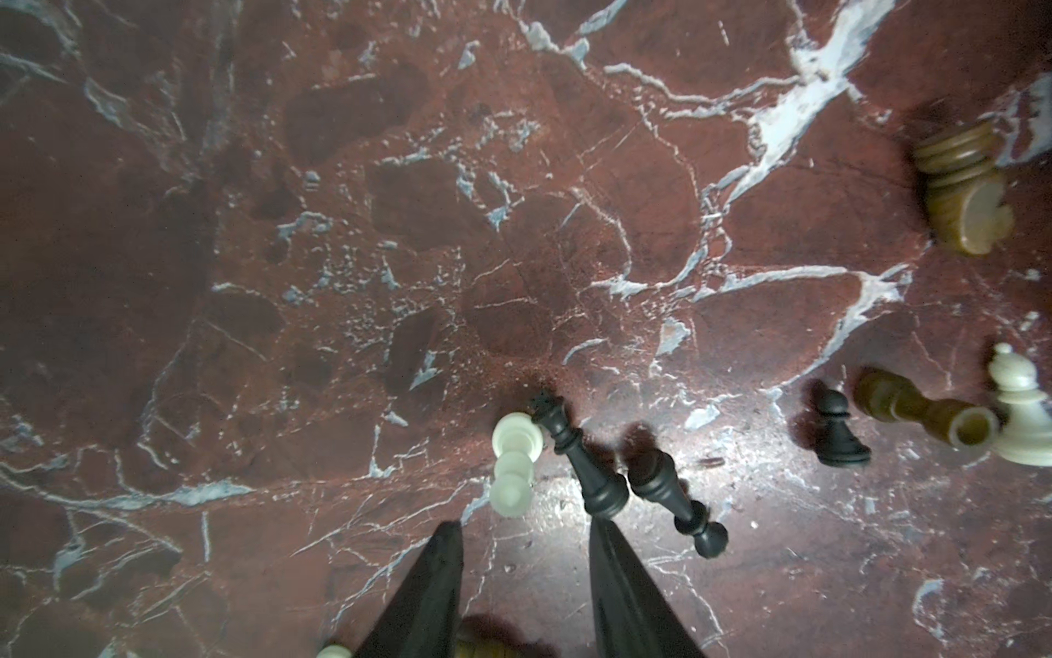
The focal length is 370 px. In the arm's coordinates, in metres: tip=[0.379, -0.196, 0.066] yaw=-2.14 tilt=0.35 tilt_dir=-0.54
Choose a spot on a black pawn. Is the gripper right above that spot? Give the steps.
Black pawn: pixel (841, 451)
Where the gripper would land: (526, 498)
Gap right in the image ≈ 0.110 m
Gap up in the image ≈ 0.005 m
Image right, in the arm's axes = (cos(yaw), sin(yaw)) = (cos(-2.14), sin(-2.14)) = (-0.539, -0.842)
Image up, in the arm's axes = (-sin(yaw), cos(yaw)) = (0.842, -0.539)
Move = gap right × image right + gap up × image up = 0.110 × (-0.539, -0.842) + 0.005 × (0.842, -0.539) = (-0.055, -0.095) m
New position = tip + move = (0.379, -0.196) + (-0.055, -0.095) = (0.324, -0.291) m
Length of the move = √((-0.055)² + (-0.095)²) = 0.110 m
Lined up (within 0.02 m)? 0.110 ≥ 0.02, so no
